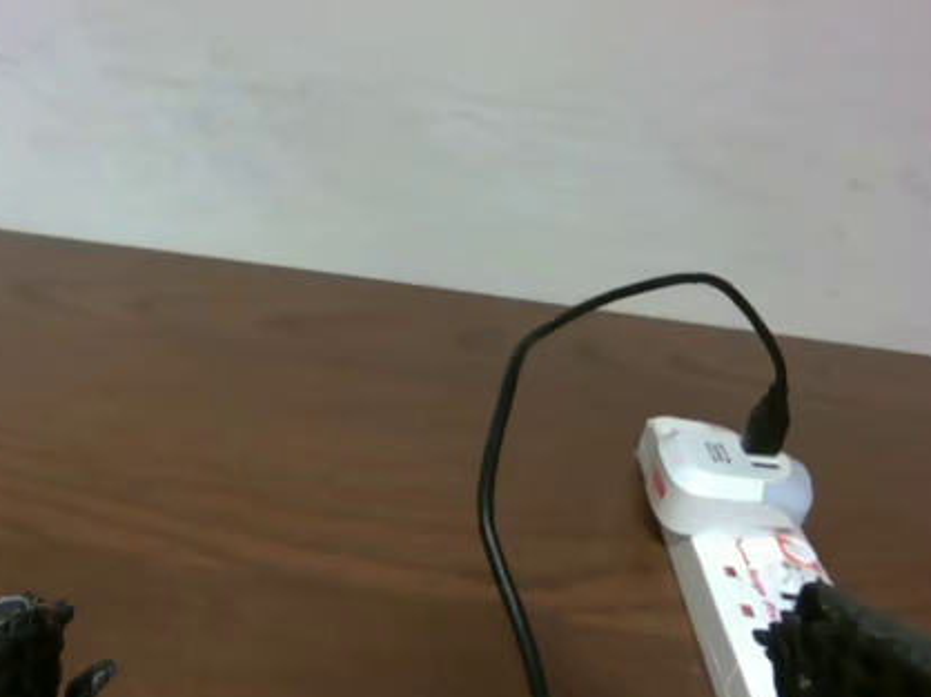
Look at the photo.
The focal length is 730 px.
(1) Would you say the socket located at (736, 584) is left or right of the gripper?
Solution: Right
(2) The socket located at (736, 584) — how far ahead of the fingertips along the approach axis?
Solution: Around 18.1 cm
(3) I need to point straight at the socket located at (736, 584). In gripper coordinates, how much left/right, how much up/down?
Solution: Right 14.3 cm; down 13.3 cm
